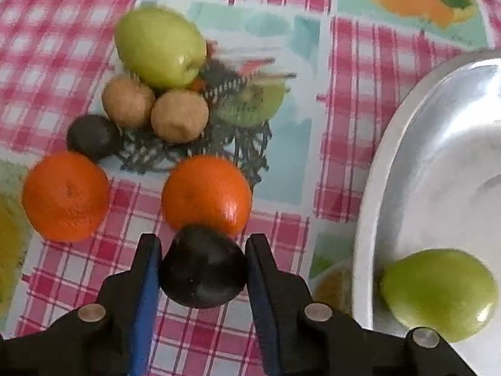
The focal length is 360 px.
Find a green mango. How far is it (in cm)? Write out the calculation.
Location: (160, 48)
Opposite edges: (136, 76), (184, 16)
Span in pixels = sqrt((184 - 136)^2 + (76 - 16)^2) = 77 px
True span ≈ 3.8 cm
Distance from the camera = focal length * true span / span in pixels = 360 * 3.8 / 77 = 17.8 cm
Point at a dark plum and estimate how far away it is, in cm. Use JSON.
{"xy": [202, 266], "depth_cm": 10.8}
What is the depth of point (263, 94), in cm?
18.3
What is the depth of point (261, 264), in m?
0.10
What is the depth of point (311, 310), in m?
0.08
